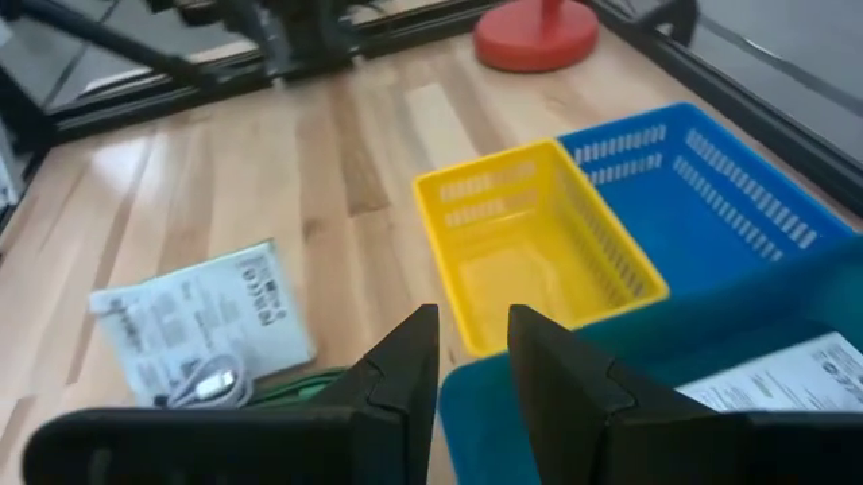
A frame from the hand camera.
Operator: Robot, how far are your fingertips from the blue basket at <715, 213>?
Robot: 11.8 in
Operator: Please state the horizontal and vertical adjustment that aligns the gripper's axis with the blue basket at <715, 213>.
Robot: right 7.9 in and down 1.5 in
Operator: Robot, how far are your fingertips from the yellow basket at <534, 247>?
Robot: 9.4 in
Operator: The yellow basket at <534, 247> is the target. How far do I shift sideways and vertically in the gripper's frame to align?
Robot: right 2.6 in and down 2.5 in
